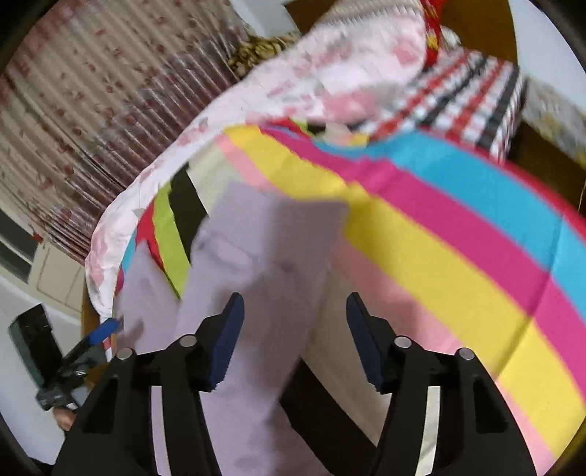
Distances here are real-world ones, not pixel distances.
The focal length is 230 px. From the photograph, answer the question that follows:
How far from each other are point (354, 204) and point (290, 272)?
0.268ft

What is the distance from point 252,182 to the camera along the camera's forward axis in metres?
0.255

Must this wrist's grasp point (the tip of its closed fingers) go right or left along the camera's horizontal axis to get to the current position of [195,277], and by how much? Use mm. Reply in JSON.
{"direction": "left", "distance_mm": 104}

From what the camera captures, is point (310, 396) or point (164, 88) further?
point (164, 88)

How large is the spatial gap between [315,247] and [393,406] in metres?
0.144

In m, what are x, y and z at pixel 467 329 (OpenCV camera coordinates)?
(0.115, 0.058, 0.112)

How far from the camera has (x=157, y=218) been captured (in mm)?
304

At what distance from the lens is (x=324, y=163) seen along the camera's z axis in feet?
0.759

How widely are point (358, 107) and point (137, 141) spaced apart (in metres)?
1.588

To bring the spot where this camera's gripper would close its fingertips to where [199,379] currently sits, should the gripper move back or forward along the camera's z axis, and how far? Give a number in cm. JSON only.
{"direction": "back", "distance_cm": 6.7}

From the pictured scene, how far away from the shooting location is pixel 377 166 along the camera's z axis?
20.4 cm

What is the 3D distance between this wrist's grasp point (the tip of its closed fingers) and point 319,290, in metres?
0.042

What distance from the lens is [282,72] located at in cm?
80.0

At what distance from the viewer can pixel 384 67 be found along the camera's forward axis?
0.471 m

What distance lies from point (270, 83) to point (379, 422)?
104.6 centimetres

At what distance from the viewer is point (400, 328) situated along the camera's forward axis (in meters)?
0.134

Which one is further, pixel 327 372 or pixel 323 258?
pixel 323 258

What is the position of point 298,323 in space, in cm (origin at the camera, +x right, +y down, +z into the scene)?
(0.2, 5.9, 16.1)

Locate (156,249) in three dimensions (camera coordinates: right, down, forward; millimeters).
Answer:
(-193, 8, 272)

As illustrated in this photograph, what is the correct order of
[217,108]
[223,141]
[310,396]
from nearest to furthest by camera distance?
1. [310,396]
2. [223,141]
3. [217,108]

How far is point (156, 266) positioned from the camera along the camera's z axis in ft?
0.843

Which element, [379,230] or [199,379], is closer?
[199,379]

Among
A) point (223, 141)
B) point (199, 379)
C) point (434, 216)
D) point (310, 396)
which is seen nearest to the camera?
point (199, 379)

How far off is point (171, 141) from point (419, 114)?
5.484ft

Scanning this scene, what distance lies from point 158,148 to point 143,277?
63.49 inches

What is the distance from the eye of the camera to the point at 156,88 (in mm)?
1115

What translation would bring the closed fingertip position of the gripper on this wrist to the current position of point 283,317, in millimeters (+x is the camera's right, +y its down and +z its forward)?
(-10, 20, 38)
